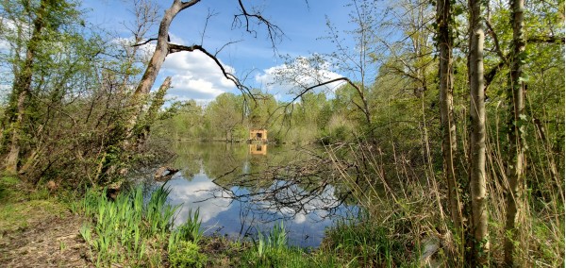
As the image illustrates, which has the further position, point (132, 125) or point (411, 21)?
point (411, 21)

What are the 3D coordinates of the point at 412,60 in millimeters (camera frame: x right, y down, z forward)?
(4663, -2628, 10711)

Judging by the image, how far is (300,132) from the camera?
2456cm

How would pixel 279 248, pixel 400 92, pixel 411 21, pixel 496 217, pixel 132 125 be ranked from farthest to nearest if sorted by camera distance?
pixel 400 92
pixel 411 21
pixel 132 125
pixel 279 248
pixel 496 217

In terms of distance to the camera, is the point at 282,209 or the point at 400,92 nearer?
the point at 282,209

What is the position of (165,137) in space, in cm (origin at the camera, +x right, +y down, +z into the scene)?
(-560, 16, 1420)

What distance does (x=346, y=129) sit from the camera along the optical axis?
1056cm

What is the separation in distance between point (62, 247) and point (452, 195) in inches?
149

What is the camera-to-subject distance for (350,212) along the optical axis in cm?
571

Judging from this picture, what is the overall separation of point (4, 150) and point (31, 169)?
0.97 m

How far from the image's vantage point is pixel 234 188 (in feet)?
30.2

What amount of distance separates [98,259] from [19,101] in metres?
4.70

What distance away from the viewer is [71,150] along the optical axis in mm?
5434

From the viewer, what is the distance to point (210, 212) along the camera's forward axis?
679cm

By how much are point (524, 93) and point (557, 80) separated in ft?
5.92

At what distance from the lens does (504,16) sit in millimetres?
5742

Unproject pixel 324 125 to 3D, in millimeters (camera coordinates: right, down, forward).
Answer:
(2424, -463, 17203)

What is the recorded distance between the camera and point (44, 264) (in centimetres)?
285

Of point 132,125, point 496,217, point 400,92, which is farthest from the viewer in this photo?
point 400,92

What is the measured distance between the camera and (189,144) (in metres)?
38.5

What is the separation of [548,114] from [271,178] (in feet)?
13.7

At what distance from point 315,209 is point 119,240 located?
12.5 feet
